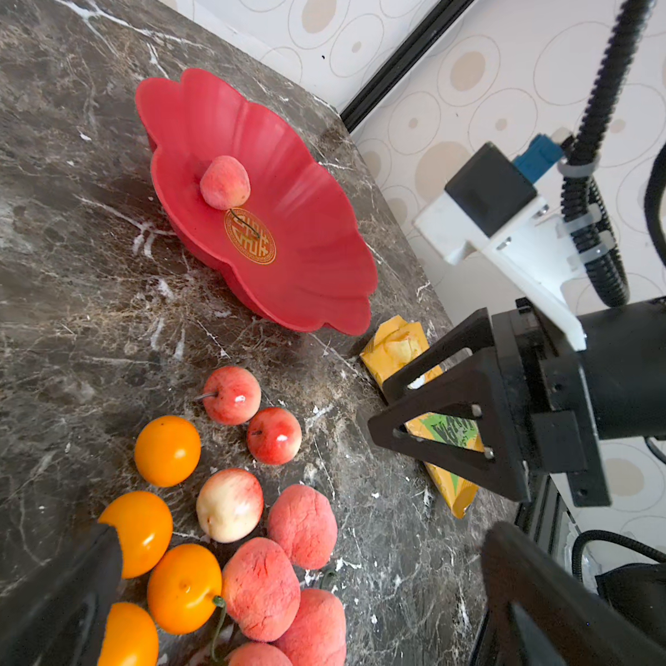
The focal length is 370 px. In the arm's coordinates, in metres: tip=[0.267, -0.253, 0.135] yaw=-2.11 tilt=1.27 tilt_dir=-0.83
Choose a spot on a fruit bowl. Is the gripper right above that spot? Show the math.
Fruit bowl: at (318, 260)
Going straight down, the gripper lands at: (110, 592)
Offset right in the image ≈ 0.122 m
Offset up in the image ≈ 0.289 m
Image right, in the arm's axes = (cos(yaw), sin(yaw)) = (cos(-2.11), sin(-2.11)) = (-0.513, -0.858)
Image up, in the arm's axes = (-sin(yaw), cos(yaw)) = (0.858, -0.513)
Move = offset right × image right + offset up × image up = 0.122 × (-0.513, -0.858) + 0.289 × (0.858, -0.513) = (0.185, -0.253) m
Target = tip + move = (0.267, -0.253) + (0.185, -0.253) = (0.452, -0.506) m
Distance to move = √(0.185² + (-0.253)²) = 0.313 m
Lined up (within 0.02 m)? 0.313 ≥ 0.02, so no
